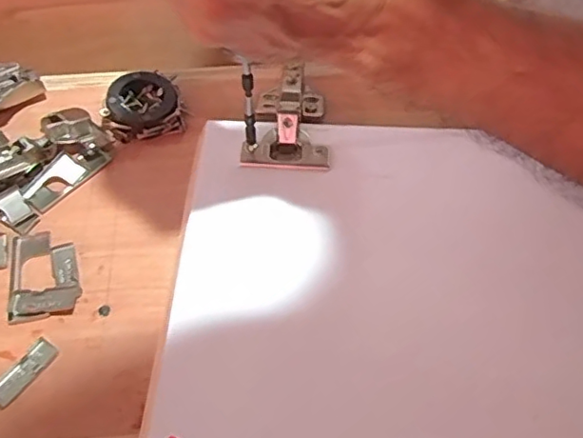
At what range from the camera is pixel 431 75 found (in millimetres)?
253

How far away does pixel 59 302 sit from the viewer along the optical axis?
0.344 metres

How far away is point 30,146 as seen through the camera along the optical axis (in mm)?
405

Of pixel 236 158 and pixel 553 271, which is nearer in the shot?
pixel 553 271

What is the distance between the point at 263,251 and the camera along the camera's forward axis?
353mm

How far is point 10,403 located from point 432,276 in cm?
24.5

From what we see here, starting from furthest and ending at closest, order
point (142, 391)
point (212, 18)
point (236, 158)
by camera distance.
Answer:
point (236, 158)
point (142, 391)
point (212, 18)

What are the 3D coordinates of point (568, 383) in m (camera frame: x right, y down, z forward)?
(0.145, 0.086, 0.296)

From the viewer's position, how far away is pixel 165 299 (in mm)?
353

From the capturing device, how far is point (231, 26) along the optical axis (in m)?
0.242

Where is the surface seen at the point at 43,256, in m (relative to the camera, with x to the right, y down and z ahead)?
(-0.161, 0.024, 0.367)

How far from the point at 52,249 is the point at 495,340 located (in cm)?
27.7

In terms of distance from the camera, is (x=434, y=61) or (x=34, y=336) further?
(x=34, y=336)

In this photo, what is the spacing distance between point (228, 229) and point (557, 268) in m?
0.195

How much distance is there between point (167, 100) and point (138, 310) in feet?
0.541

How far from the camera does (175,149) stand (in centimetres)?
43.1

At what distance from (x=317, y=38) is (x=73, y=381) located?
228 mm

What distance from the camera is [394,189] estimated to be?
37.3 cm

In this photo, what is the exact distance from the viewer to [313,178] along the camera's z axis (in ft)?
1.269

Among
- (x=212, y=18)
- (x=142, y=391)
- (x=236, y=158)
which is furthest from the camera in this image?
(x=236, y=158)

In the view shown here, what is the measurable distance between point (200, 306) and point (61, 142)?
177mm

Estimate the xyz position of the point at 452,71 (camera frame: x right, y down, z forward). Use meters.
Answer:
(0.070, -0.064, 0.246)

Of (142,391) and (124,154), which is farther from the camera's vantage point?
(124,154)
